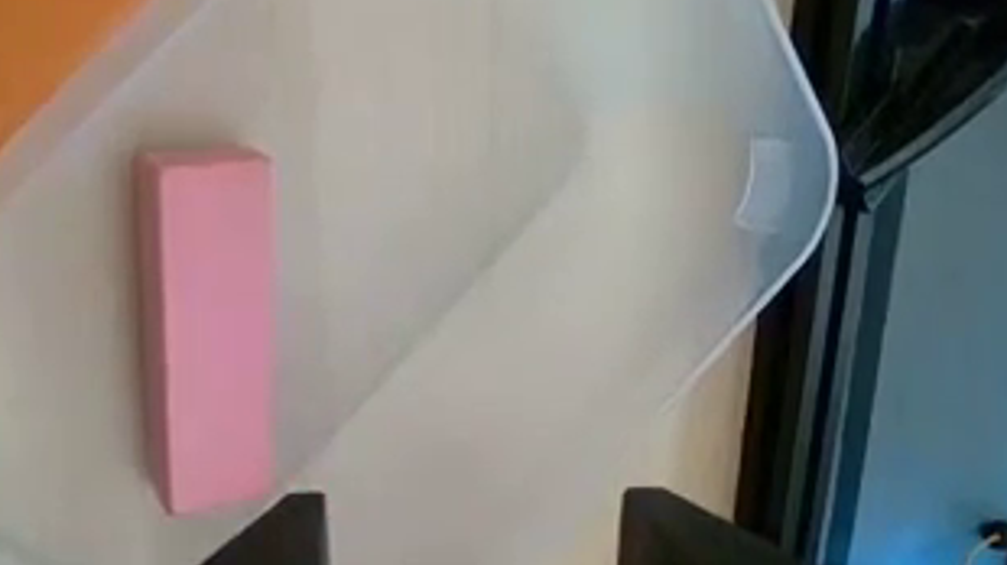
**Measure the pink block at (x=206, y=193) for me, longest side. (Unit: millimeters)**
76 mm

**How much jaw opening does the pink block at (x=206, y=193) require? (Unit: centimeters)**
2.7 cm

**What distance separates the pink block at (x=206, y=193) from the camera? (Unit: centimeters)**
20.6 cm

